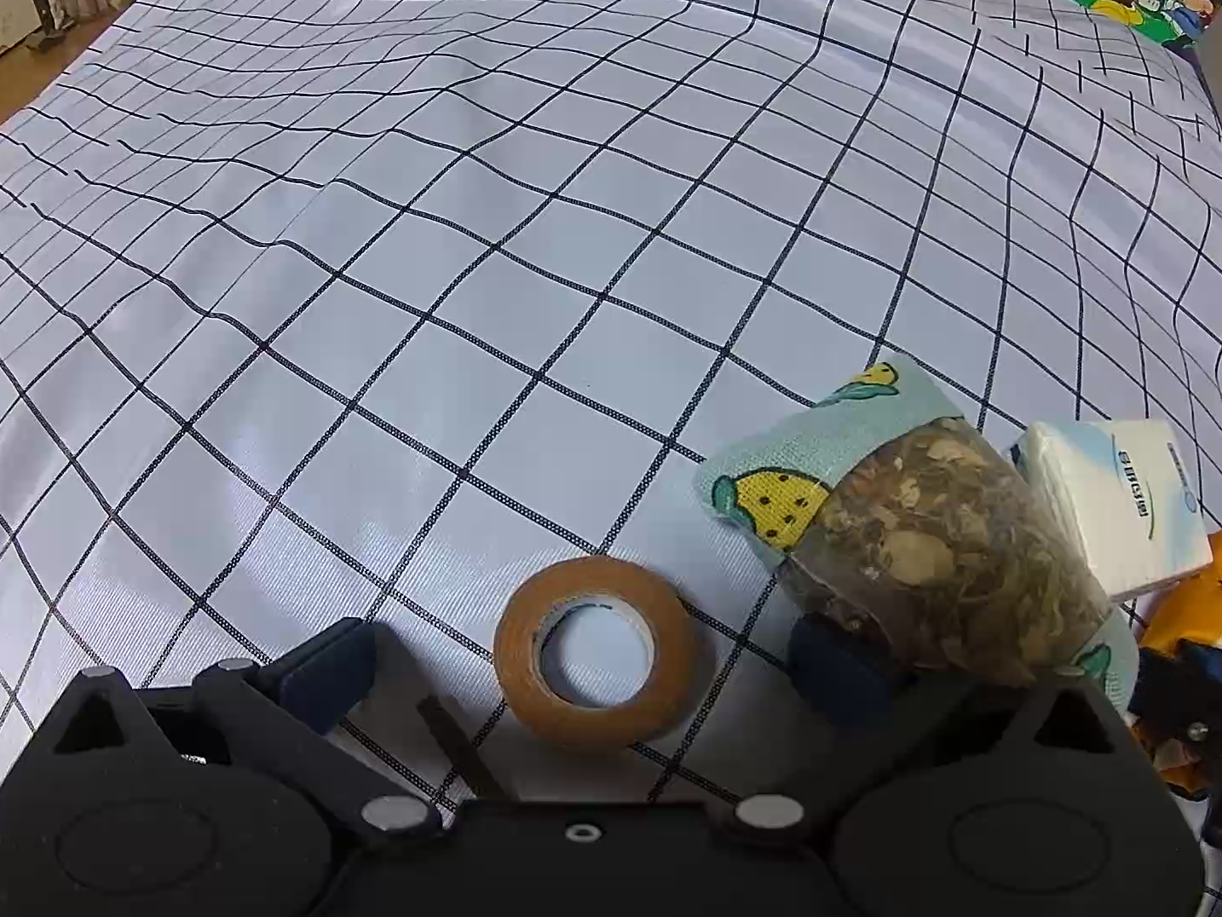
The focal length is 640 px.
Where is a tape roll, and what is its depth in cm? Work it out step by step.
Location: (590, 581)
Endpoints: (494, 652), (694, 652)
Apparent size = 694 - 494 = 200 px
Actual size: about 4.2 cm
Distance = focal length * actual size / apparent size = 640 * 4.2 / 200 = 13.4 cm
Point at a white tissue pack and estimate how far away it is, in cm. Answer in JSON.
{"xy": [1112, 481], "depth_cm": 12.9}
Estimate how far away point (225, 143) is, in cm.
25.1
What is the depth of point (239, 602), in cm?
14.1
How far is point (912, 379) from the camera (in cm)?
14.4
